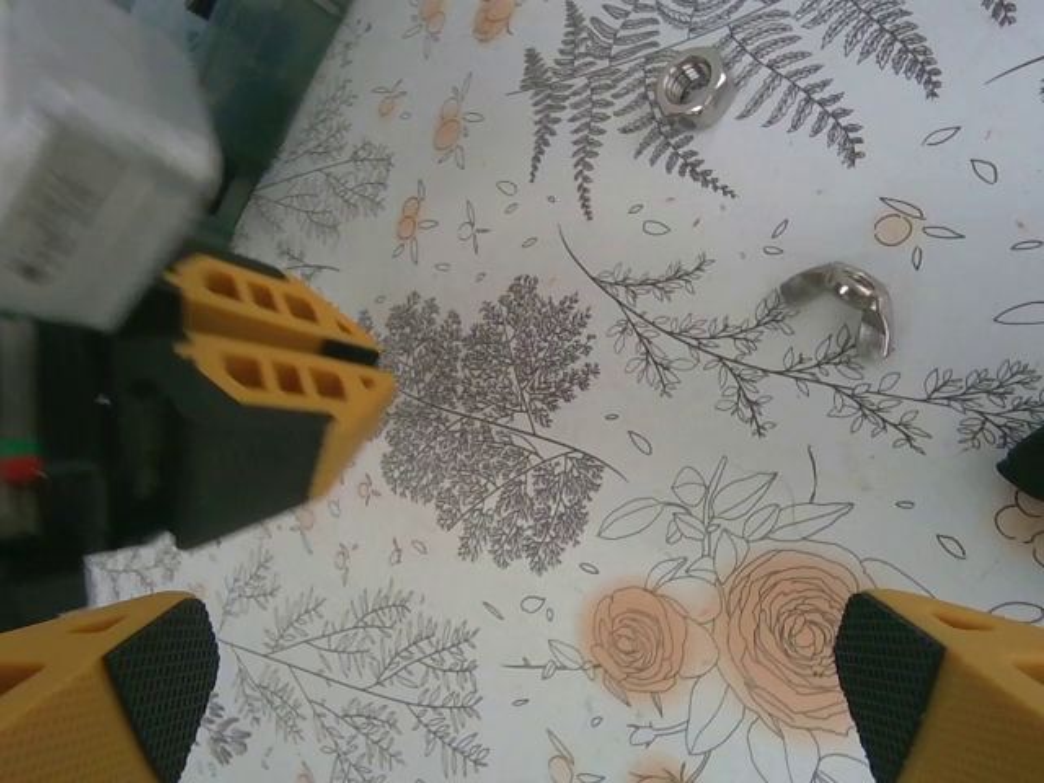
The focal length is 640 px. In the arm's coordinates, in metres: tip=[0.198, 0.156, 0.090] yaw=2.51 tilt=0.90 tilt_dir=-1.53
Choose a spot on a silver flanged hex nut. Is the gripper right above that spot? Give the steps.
Silver flanged hex nut: at (685, 82)
Where the gripper would land: (727, 582)
Offset right in the picture ≈ 0.000 m
Offset up in the picture ≈ 0.131 m
Picture right, in the arm's axes = (cos(yaw), sin(yaw)) = (cos(2.51), sin(2.51)) = (-0.807, 0.590)
Picture up, in the arm's axes = (-sin(yaw), cos(yaw)) = (-0.590, -0.807)
Move = offset right × picture right + offset up × picture up = 0.000 × (-0.807, 0.590) + 0.131 × (-0.590, -0.807) = (-0.077, -0.106) m
New position = tip + move = (0.198, 0.156) + (-0.077, -0.106) = (0.121, 0.050) m
Length of the move = √((-0.077)² + (-0.106)²) = 0.131 m
Lined up (within 0.02 m)? 0.131 ≥ 0.02, so no
